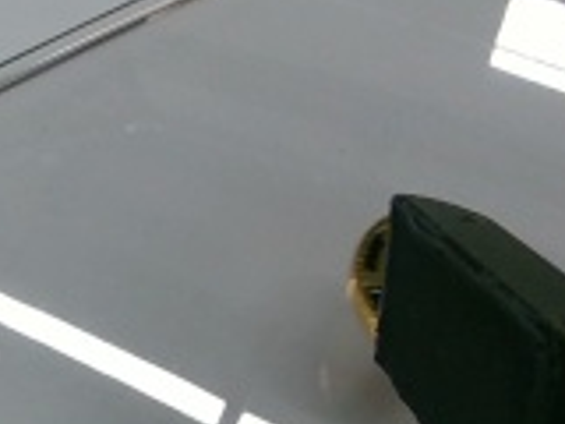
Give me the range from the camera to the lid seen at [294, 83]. roughly 218 millimeters
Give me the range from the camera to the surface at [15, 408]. roughly 165 millimeters
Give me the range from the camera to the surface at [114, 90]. roughly 215 millimeters
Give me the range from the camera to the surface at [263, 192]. roughly 199 millimeters
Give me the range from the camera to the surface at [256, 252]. roughly 189 millimeters
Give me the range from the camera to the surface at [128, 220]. roughly 192 millimeters
